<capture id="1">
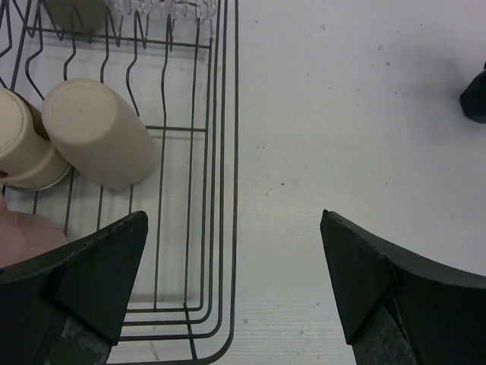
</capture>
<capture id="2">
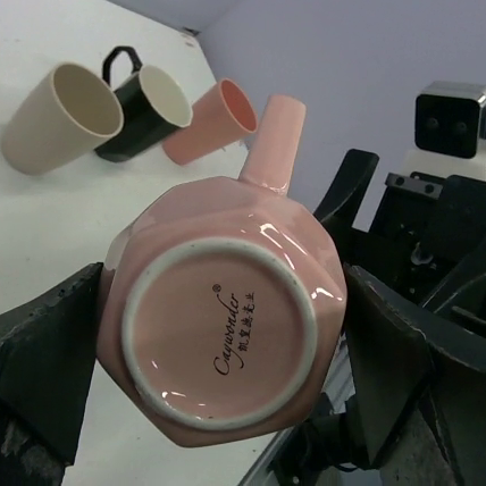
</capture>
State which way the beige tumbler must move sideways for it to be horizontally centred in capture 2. right
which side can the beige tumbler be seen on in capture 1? left
